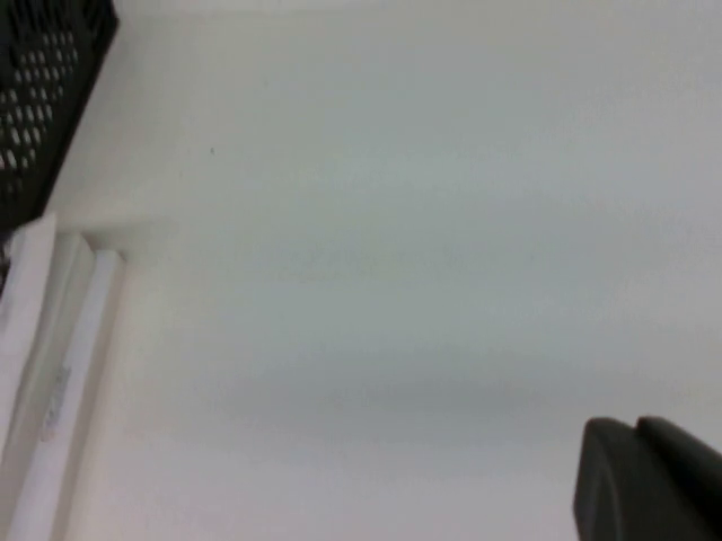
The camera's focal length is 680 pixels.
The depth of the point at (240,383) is 36.4 centimetres.
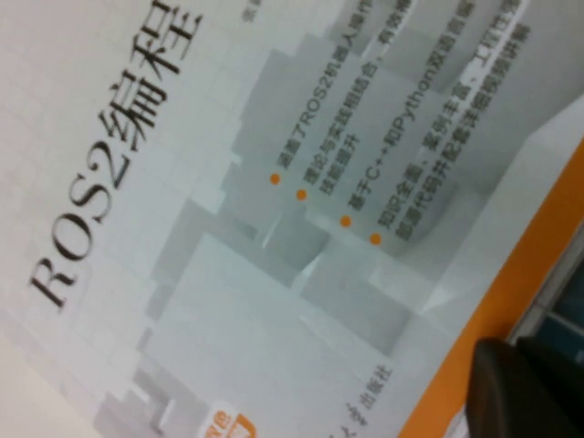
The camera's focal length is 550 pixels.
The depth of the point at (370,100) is 12.8 centimetres.
